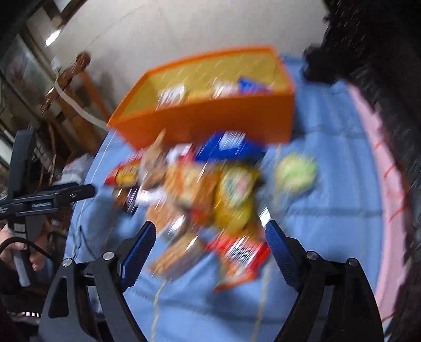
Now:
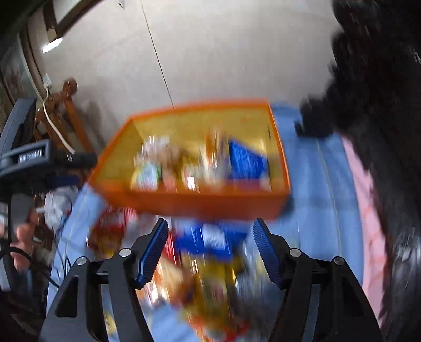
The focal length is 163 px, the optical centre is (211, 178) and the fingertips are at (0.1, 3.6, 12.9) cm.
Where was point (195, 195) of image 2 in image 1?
[212, 103]
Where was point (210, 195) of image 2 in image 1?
[226, 99]
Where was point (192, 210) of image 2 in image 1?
[209, 131]
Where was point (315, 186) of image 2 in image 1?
[324, 118]
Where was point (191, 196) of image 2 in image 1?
[209, 105]
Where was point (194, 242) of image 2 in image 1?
[214, 150]
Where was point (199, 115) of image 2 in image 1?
[211, 62]
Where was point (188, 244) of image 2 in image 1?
[207, 154]
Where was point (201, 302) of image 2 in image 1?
[223, 207]
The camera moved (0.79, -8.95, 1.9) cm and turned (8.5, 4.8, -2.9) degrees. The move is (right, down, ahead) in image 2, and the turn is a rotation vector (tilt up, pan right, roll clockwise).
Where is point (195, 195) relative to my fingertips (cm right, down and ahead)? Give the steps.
Match in image 1: (212, 103)
Lens distortion: too large to triangulate
Estimated depth ≈ 20.2 cm
Right of the camera = (x − centre x) × depth ÷ focal length = (195 − 211) × 20.2 ÷ 163 = -2.0 cm
Down from the camera = (y − centre y) × depth ÷ focal length = (195 − 178) × 20.2 ÷ 163 = 2.1 cm
Offset = (right, down, depth) − fingertips = (-2.0, 2.1, 20.2) − (0.1, 3.6, 12.9) = (-2.1, -1.5, 7.3) cm
Would the fingertips close on that exact spot? no
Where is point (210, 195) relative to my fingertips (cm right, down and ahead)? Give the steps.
Match in image 1: (226, 99)
Lens distortion: too large to triangulate
Estimated depth ≈ 19.7 cm
Right of the camera = (x − centre x) × depth ÷ focal length = (210 − 211) × 19.7 ÷ 163 = -0.1 cm
Down from the camera = (y − centre y) × depth ÷ focal length = (195 − 178) × 19.7 ÷ 163 = 2.1 cm
Offset = (right, down, depth) − fingertips = (-0.1, 2.1, 19.7) − (0.1, 3.6, 12.9) = (-0.2, -1.5, 6.8) cm
Would the fingertips close on that exact spot? no
